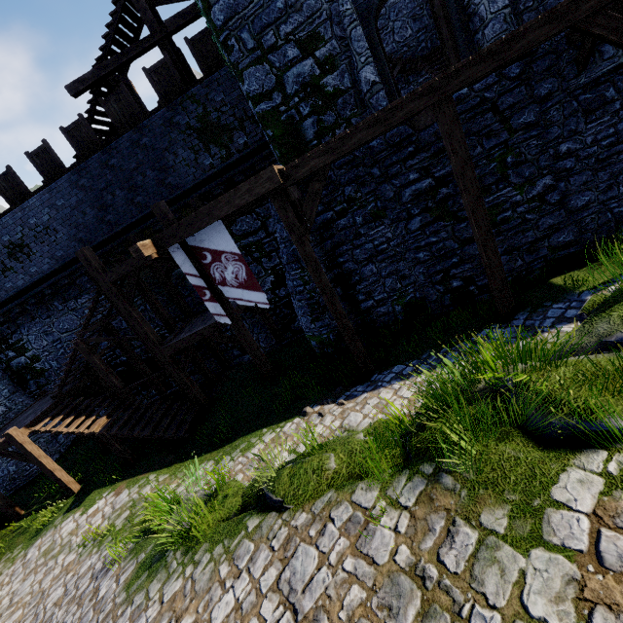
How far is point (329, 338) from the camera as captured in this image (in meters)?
10.4

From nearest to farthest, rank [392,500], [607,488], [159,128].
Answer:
[607,488] < [392,500] < [159,128]

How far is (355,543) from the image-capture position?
3.23 m

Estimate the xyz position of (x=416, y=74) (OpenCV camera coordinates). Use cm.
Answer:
(500, -1132, 1488)

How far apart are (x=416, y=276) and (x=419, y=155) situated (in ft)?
11.4

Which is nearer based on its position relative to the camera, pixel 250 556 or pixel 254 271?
pixel 250 556

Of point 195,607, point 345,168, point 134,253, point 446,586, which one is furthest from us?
point 345,168

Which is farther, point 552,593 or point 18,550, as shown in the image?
point 18,550

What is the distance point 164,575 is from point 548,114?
43.1ft

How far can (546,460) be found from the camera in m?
2.70

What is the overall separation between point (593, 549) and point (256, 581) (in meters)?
3.39

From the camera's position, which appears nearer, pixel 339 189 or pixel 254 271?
pixel 339 189

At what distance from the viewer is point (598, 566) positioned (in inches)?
80.0

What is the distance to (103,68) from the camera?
1162 centimetres

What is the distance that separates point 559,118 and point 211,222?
30.8 feet

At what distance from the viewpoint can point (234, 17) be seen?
27.3ft

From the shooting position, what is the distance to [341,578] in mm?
3039

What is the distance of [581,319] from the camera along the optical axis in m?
5.06

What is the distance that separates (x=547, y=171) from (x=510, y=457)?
8.98m

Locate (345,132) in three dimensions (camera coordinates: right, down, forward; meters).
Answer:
(0.72, -3.82, 6.67)

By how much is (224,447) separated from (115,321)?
30.2ft

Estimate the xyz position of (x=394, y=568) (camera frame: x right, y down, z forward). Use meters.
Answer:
(0.75, 2.31, 2.81)

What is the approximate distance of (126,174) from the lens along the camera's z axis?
11844 mm
